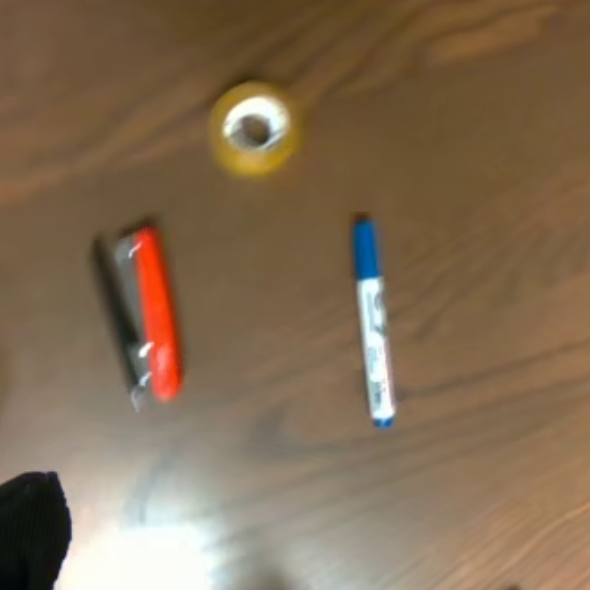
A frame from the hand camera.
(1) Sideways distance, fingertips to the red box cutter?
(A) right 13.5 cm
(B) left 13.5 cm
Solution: (B) left 13.5 cm
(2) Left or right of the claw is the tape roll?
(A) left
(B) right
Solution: (A) left
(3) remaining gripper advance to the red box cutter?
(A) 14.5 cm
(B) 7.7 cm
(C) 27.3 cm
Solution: (C) 27.3 cm
